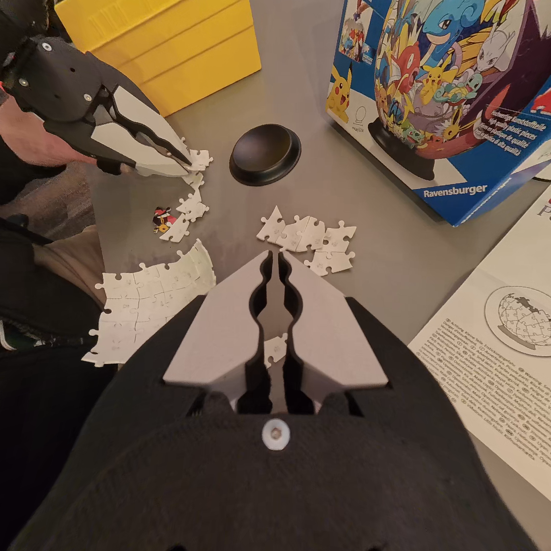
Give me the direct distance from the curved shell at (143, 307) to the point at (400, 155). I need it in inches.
11.3
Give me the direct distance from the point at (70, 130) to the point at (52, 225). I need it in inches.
72.3
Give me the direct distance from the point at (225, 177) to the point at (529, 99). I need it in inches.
10.3
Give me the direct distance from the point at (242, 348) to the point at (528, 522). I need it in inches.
8.2
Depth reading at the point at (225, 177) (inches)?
11.5
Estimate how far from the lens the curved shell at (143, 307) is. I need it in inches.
9.5
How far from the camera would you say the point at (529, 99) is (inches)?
4.9
